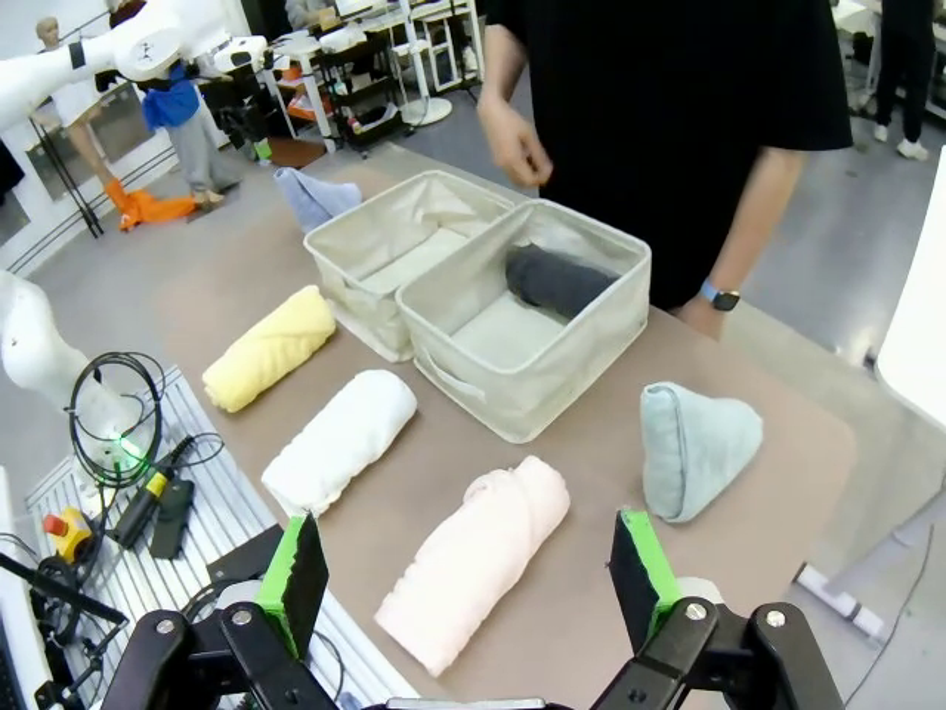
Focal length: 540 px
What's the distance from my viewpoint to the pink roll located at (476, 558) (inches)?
19.6 inches.
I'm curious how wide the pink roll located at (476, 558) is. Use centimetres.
I'd estimate 9.8 centimetres.
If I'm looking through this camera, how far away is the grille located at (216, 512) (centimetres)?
Its depth is about 82.6 centimetres.
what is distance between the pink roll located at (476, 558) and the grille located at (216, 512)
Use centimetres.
I get 55.4 centimetres.
